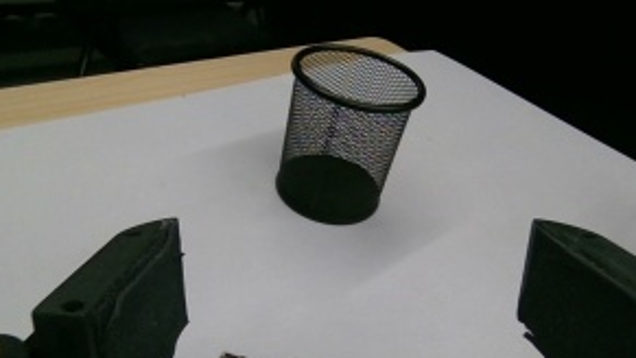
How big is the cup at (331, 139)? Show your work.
Real size ~ 12.7 cm
Endpoints: (301, 212), (369, 52)
Size in pixels = sqrt((369 - 301)**2 + (212 - 52)**2) = 174 px
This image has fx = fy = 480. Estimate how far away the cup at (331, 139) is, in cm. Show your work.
Depth = focal length * real size / size in pixels = 480 * 12.7 / 174 = 35.0 cm
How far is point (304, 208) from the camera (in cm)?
34.8
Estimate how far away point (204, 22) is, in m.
1.107
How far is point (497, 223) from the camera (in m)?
0.395
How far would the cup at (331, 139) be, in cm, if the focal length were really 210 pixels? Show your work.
Depth = focal length * real size / size in pixels = 210 * 12.7 / 174 = 15.3 cm
